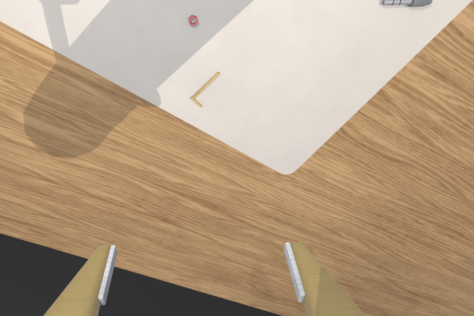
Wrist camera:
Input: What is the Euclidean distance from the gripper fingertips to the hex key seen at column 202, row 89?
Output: 0.30 metres
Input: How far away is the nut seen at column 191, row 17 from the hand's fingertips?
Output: 0.30 metres
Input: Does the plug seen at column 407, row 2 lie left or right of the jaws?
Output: right
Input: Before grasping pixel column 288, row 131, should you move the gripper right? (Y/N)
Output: Y
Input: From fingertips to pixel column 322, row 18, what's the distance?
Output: 0.33 metres
